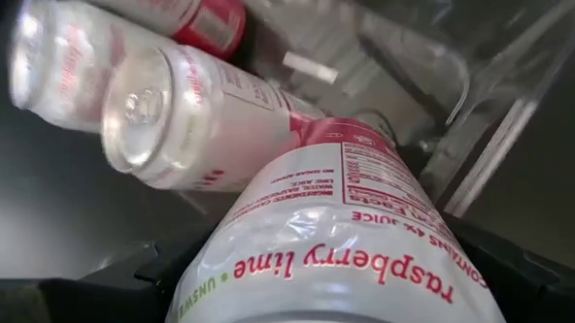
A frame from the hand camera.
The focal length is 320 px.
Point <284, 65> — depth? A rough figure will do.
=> 10in.
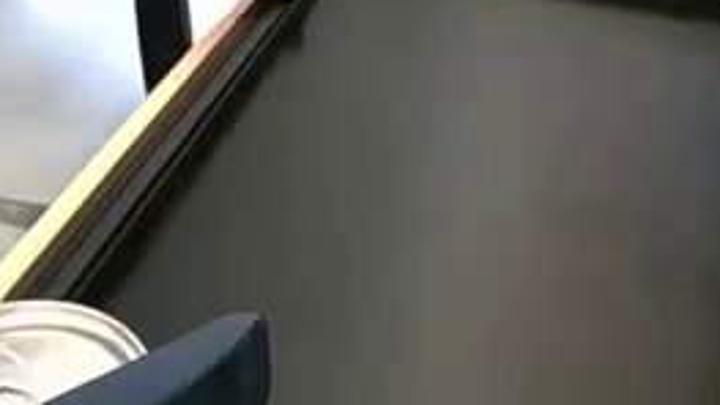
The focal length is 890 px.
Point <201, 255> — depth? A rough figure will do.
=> 15in.
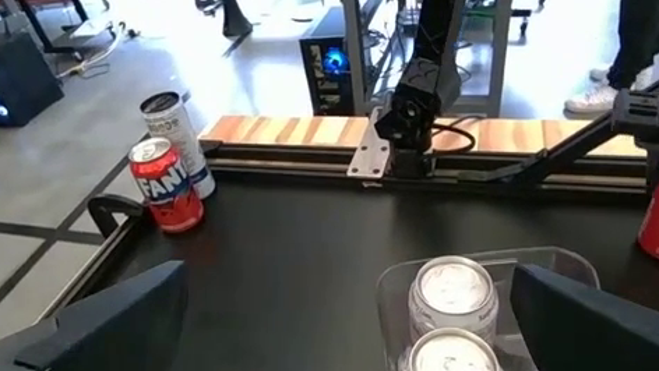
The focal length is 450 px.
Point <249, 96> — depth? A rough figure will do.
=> 112in.
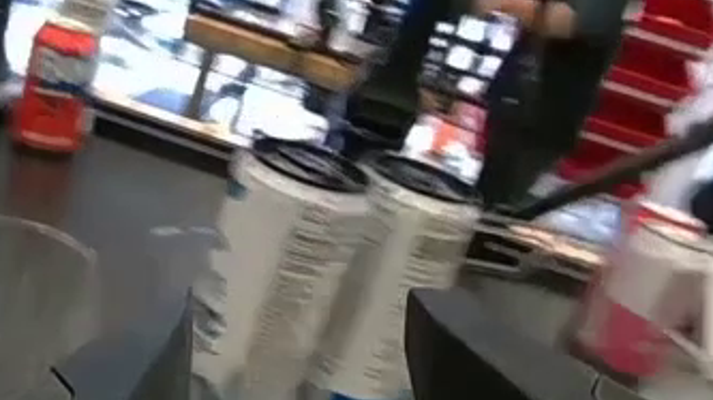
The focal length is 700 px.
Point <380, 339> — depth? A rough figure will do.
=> 14in.
